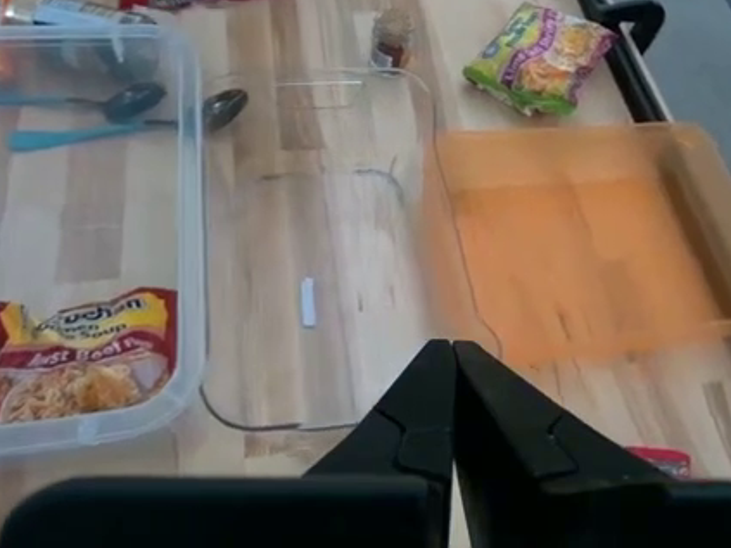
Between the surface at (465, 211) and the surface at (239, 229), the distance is 19.6 cm.
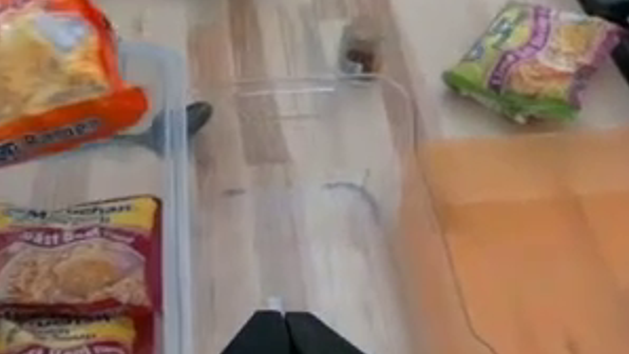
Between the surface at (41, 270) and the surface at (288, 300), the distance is 17.7 cm.
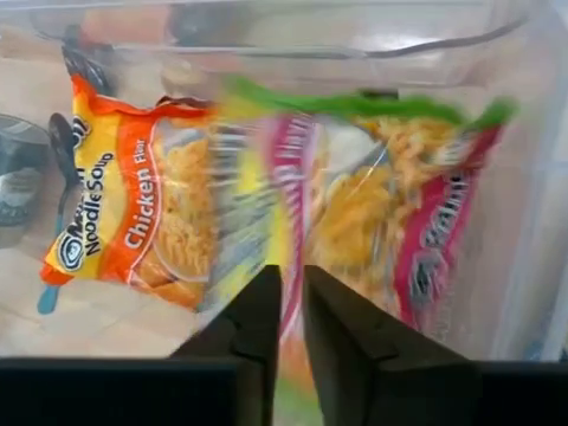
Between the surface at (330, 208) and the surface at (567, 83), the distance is 14.8 cm.
